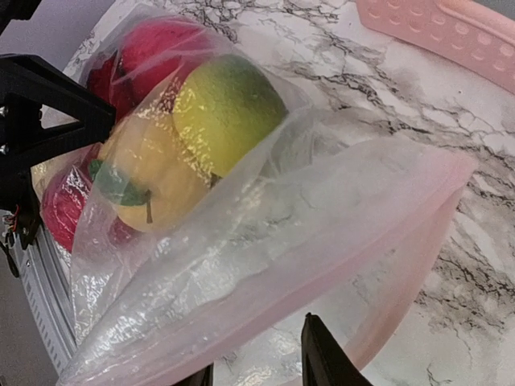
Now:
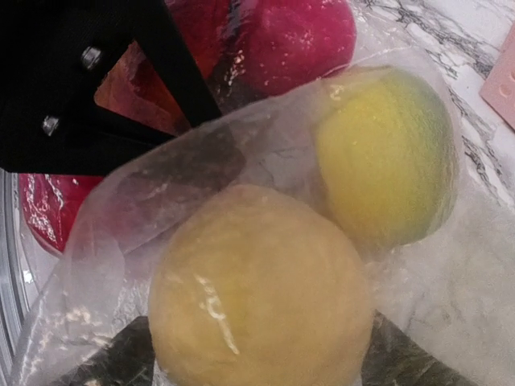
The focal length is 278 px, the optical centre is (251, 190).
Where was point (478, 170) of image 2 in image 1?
[369, 97]
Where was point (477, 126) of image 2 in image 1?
[363, 57]
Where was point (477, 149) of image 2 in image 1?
[365, 78]
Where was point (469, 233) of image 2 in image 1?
[368, 159]
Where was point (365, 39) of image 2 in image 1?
[251, 28]
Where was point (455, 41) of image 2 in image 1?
out of view
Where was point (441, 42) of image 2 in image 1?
out of view
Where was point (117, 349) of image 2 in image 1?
on the gripper
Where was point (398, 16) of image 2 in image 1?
out of view
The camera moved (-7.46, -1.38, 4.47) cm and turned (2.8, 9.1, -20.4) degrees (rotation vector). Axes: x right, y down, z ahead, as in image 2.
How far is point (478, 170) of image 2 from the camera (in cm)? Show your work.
In image 1: (369, 97)
Lens distortion: too large to triangulate
Depth by eye ≈ 13.0 cm
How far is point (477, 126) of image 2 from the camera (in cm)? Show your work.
In image 1: (363, 57)
Lens distortion: too large to triangulate
Depth by eye ≈ 14.0 cm
